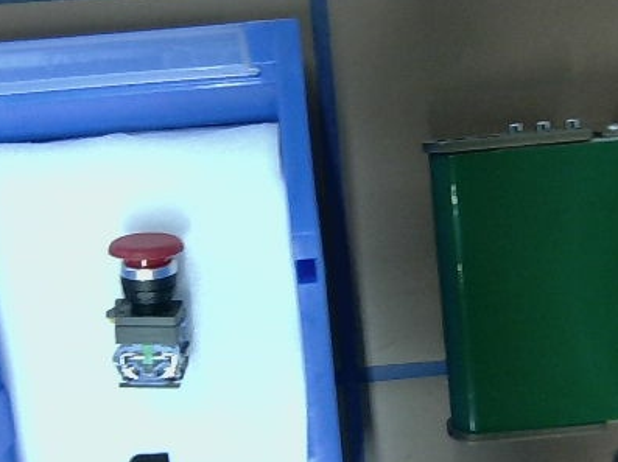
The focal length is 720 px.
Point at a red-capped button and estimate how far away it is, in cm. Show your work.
Pixel: (153, 248)
Endpoints: (109, 250), (182, 250)
Size in the image = 182 - 109 = 73 px
Real size ≈ 3.6 cm
Depth = focal length × real size / size in the image = 720 × 3.6 / 73 = 35.5 cm
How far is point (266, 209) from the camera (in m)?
0.393
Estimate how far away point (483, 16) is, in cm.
41.3
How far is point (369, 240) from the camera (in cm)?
42.9
